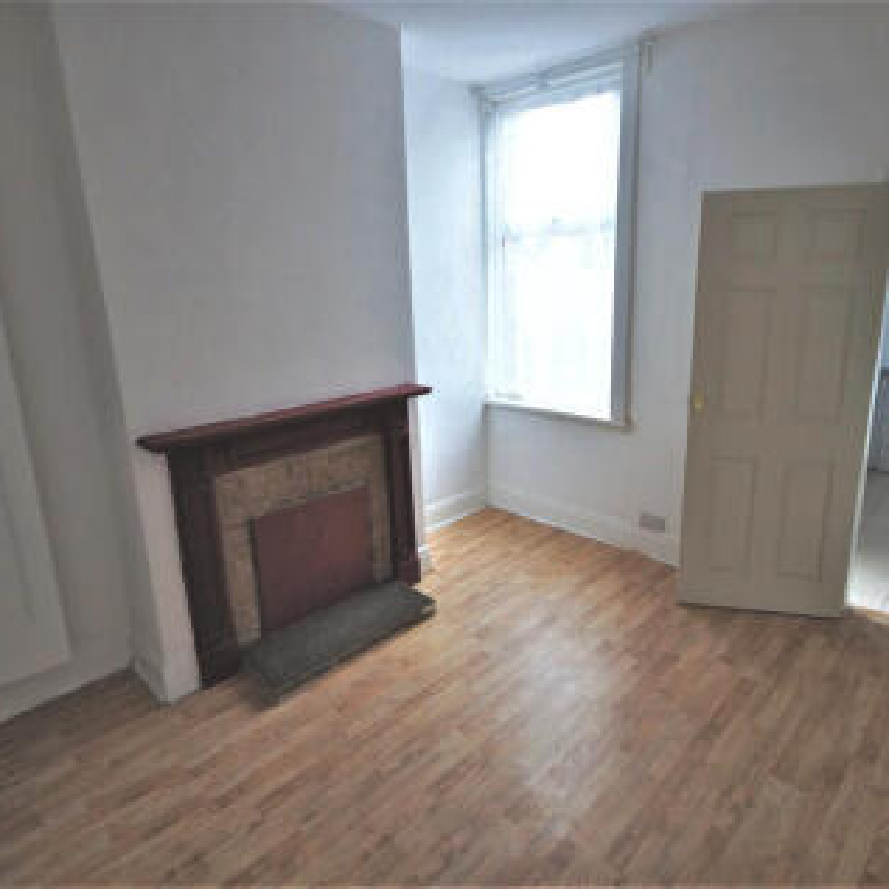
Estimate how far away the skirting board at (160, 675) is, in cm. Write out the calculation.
Edge pixels: (131, 670), (200, 685)
True size: about 30.0 cm
Size in pixels = sqrt((200 - 131)^2 + (685 - 670)^2) = 71 px
Focal length: about 560 px
Distance = focal length * true size / size in pixels = 560 * 30.0 / 71 = 236.6 cm
